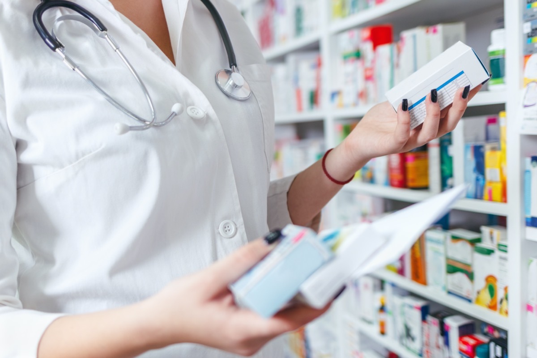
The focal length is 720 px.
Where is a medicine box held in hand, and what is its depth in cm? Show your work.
Location: (441, 80)
Opposite edges: (394, 108), (478, 57)
Size in pixels = √((478 − 394)² + (108 − 57)²) = 98 px
Physical size ≈ 12.4 cm
Distance = focal length × physical size / size in pixels = 720 × 12.4 / 98 = 91.1 cm
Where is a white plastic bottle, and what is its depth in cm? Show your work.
Location: (497, 60)
Opposite edges: (496, 90), (497, 29)
Size in pixels = √((497 − 496)² + (90 − 29)²) = 61 px
Physical size ≈ 9.2 cm
Distance = focal length × physical size / size in pixels = 720 × 9.2 / 61 = 108.6 cm
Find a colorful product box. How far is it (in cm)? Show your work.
Location: (503, 278)
Opposite edges: (502, 240), (503, 315)
Size in pixels = √((503 − 502)² + (315 − 240)²) = 75 px
Physical size ≈ 11.4 cm
Distance = focal length × physical size / size in pixels = 720 × 11.4 / 75 = 109.4 cm
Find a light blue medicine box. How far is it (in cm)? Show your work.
Location: (281, 272)
Opposite edges: (241, 306), (317, 237)
Size in pixels = √((317 − 241)² + (306 − 237)²) = 103 px
Physical size ≈ 9.5 cm
Distance = focal length × physical size / size in pixels = 720 × 9.5 / 103 = 66.4 cm
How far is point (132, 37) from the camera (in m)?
0.86
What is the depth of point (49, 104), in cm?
79.3
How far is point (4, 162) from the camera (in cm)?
76.1
